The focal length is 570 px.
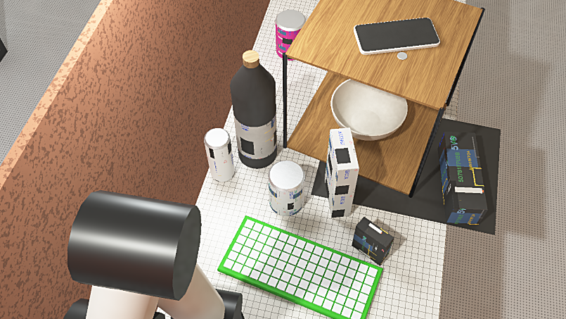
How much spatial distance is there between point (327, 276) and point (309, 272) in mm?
38

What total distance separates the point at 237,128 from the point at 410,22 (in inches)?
15.84

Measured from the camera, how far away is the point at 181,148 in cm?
163.8

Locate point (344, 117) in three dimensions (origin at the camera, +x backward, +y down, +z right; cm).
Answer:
(-133.1, -9.8, 14.2)

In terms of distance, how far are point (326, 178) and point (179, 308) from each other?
1.852 feet

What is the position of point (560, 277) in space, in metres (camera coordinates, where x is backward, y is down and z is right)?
(-2.105, 0.434, 1.027)

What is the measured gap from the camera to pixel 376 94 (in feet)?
4.419

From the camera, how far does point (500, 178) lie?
7.676ft

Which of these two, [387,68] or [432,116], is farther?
[432,116]

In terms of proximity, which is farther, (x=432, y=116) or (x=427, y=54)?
(x=432, y=116)

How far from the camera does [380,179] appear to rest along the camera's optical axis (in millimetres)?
1251

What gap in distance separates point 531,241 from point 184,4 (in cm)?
158.0

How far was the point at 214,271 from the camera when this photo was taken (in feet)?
3.749

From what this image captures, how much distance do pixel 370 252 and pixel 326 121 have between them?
1.141 feet

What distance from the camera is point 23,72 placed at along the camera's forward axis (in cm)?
266.5

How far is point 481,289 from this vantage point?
6.829 ft

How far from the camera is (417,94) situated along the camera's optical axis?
100.0cm

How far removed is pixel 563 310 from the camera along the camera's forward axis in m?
2.035

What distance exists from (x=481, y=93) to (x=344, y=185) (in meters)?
1.722

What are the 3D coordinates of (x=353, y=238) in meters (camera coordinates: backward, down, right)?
(-1.142, 0.157, 0.140)
